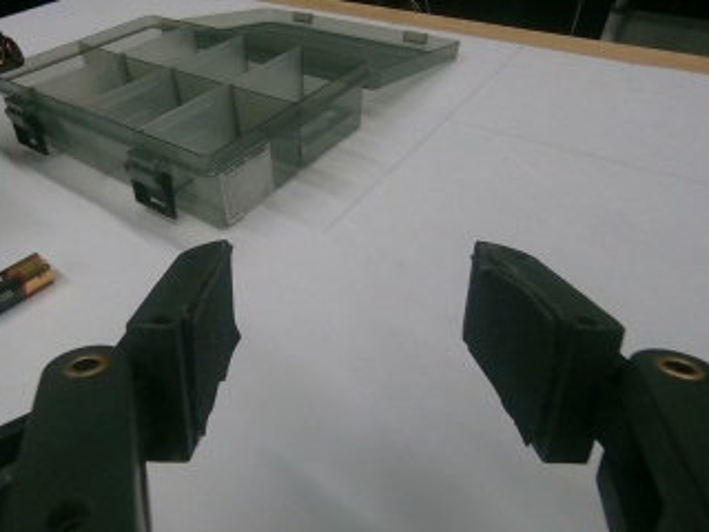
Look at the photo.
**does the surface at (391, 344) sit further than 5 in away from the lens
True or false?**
True

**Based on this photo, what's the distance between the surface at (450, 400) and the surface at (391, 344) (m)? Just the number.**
0.030

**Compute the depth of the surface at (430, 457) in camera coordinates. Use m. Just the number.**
0.153

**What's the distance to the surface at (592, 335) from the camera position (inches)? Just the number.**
2.9

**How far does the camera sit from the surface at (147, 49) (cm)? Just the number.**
30.7

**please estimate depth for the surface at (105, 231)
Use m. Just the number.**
0.228

